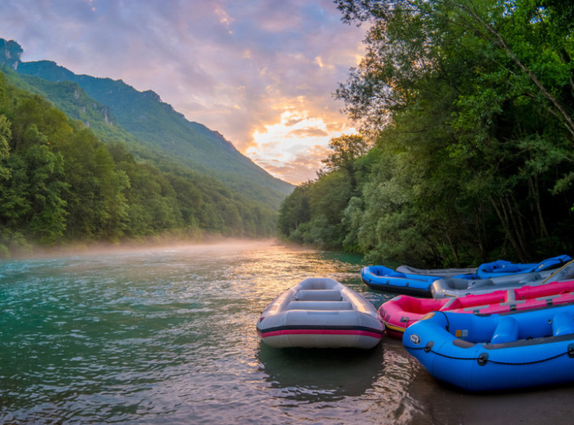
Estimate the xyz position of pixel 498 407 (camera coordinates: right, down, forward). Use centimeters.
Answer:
(212, 196, 359)

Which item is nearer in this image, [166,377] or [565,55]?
[166,377]

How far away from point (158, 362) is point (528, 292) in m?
6.75

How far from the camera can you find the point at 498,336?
14.3ft

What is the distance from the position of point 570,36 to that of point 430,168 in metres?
5.89

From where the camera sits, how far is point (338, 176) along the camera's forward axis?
3888cm

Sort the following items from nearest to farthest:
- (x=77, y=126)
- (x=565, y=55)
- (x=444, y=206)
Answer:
(x=565, y=55) < (x=444, y=206) < (x=77, y=126)

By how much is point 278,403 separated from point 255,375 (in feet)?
2.95

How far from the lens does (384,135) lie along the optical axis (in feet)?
48.0

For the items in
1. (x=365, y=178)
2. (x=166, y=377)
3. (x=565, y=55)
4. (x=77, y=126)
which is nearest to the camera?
(x=166, y=377)

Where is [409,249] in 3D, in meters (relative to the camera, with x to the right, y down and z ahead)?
(6.18, 1.85, 18.03)

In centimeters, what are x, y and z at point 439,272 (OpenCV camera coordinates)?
(514, 202, 1208)

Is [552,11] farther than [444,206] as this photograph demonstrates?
No

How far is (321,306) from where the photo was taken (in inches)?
242

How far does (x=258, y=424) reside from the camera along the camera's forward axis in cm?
353

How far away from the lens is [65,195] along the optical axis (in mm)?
31781

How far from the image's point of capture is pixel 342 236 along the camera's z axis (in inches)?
1399

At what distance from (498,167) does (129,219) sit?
3831 centimetres

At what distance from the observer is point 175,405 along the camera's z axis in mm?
3924

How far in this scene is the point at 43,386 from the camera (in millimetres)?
4367

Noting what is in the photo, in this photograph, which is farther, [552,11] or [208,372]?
[552,11]

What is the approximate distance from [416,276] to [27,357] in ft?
32.2

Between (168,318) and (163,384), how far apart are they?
3472 mm
